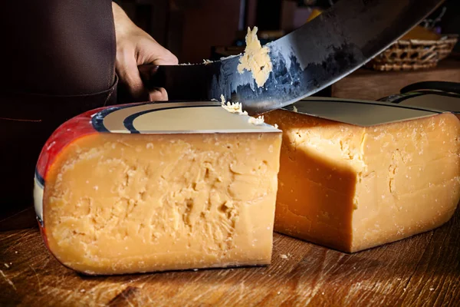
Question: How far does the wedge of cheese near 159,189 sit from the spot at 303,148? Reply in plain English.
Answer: Looks like 0.137 metres.

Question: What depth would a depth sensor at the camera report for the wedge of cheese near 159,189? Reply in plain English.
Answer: It's roughly 0.608 metres from the lens.

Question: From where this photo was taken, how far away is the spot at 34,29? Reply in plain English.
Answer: About 0.651 metres from the camera.

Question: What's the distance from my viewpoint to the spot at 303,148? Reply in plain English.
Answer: Around 0.676 metres.

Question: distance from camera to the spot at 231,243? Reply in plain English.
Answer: Around 0.627 metres.

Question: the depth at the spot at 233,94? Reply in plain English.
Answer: About 0.670 metres from the camera.

